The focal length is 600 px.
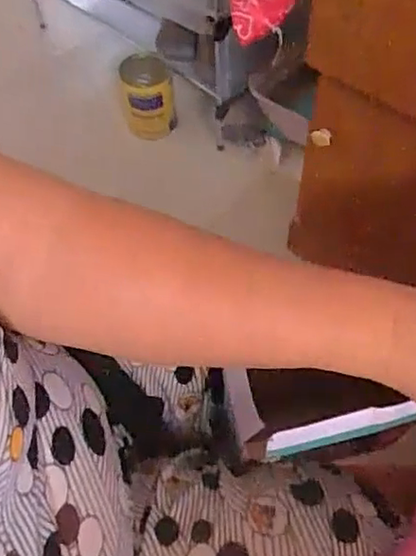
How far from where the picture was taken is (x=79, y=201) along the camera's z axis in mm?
316

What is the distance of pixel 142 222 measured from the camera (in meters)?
0.320

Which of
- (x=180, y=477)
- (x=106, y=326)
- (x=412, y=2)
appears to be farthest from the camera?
(x=412, y=2)

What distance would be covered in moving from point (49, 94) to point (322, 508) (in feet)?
4.205

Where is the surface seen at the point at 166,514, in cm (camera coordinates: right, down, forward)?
(-2.8, 15.7, 41.4)

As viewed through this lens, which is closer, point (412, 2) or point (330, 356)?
point (330, 356)

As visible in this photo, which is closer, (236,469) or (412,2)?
(236,469)

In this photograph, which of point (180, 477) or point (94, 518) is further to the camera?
point (180, 477)

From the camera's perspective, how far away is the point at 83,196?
31.6 cm

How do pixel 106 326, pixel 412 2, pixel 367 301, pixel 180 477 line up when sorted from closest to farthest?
pixel 367 301
pixel 106 326
pixel 180 477
pixel 412 2

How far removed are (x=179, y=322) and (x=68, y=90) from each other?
1211 millimetres

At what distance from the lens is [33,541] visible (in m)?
0.294

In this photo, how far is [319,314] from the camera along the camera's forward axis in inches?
12.30

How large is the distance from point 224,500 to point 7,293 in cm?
20.9

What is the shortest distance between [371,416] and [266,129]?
2.690ft

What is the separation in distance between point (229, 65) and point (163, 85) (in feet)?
0.433

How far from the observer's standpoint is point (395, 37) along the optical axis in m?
0.587

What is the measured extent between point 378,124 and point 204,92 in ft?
1.680

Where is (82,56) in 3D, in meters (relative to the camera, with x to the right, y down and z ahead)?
(-0.284, -0.503, 1.330)

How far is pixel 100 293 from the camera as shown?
1.077 feet

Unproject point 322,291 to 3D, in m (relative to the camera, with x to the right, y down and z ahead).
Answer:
(0.058, 0.006, 0.310)

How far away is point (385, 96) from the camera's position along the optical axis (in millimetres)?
644

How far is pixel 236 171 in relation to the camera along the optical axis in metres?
1.197
